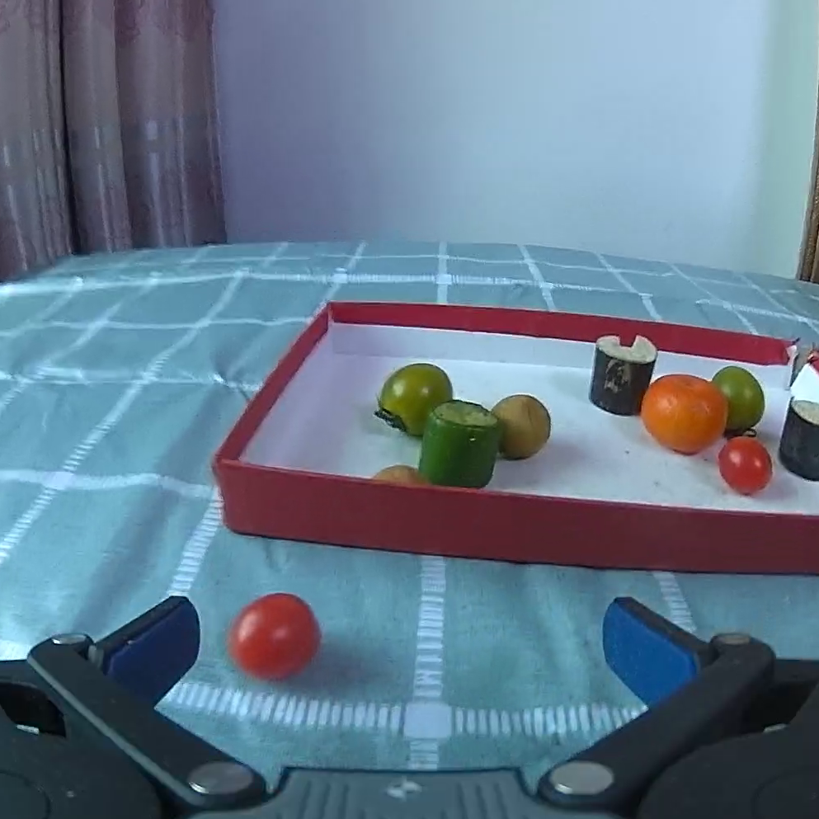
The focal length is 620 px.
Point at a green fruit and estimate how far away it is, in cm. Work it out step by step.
Location: (416, 399)
Edge pixels: (390, 424), (437, 366)
Apparent size = √((437 - 390)² + (424 - 366)²) = 75 px
Actual size ≈ 3.6 cm
Depth = focal length × actual size / apparent size = 620 × 3.6 / 75 = 29.8 cm
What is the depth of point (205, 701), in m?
0.170
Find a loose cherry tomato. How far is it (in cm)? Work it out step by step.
Location: (274, 637)
Edge pixels: (254, 600), (292, 676)
Apparent size = √((292 - 254)² + (676 - 600)²) = 85 px
Actual size ≈ 2.6 cm
Depth = focal length × actual size / apparent size = 620 × 2.6 / 85 = 19.0 cm
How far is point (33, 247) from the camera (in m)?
0.812
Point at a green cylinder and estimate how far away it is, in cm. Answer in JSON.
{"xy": [459, 443], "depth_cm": 25.2}
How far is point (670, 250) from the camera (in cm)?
107.2
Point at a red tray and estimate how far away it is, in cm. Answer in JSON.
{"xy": [503, 529], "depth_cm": 21.6}
